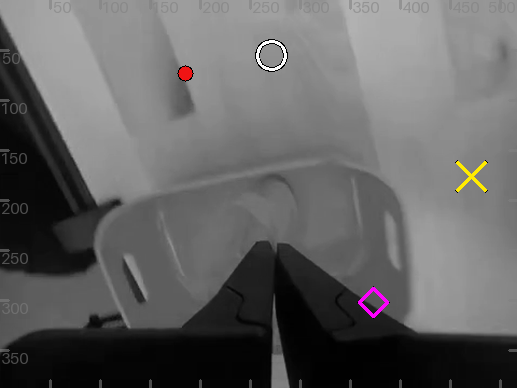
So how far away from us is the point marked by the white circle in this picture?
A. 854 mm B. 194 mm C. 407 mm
B.
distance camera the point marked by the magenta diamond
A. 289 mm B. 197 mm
B.
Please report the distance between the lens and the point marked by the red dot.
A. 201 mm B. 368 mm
A.
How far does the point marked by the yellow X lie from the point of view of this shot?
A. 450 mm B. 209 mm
B.
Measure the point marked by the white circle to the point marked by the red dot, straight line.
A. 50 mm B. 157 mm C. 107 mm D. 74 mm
A.
